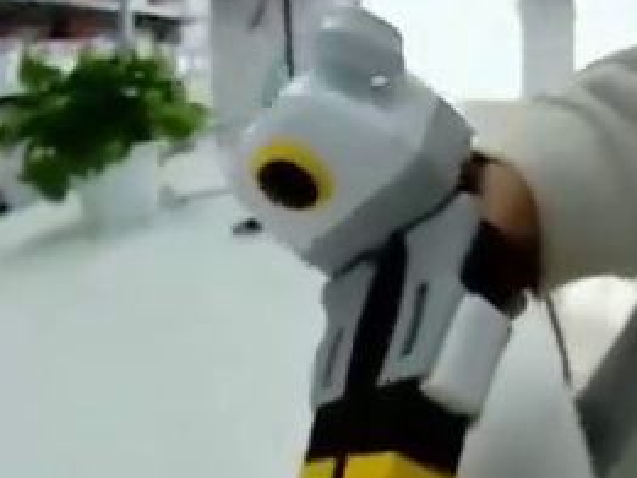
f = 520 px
### Can you tell how far the surface at <170, 84> is from the camera?
approx. 795 millimetres

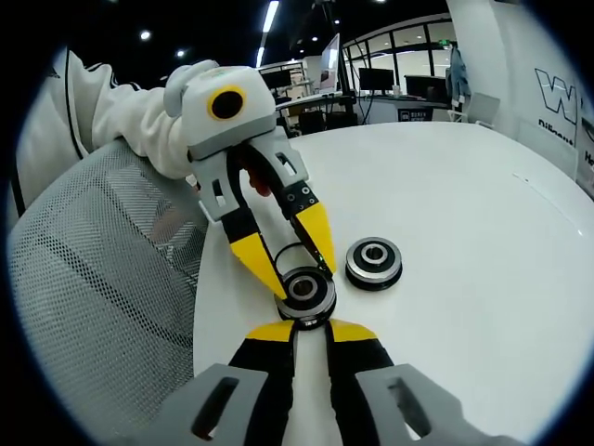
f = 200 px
### Can you tell how far the surface at <231, 194> is from the camera?
approx. 132 millimetres

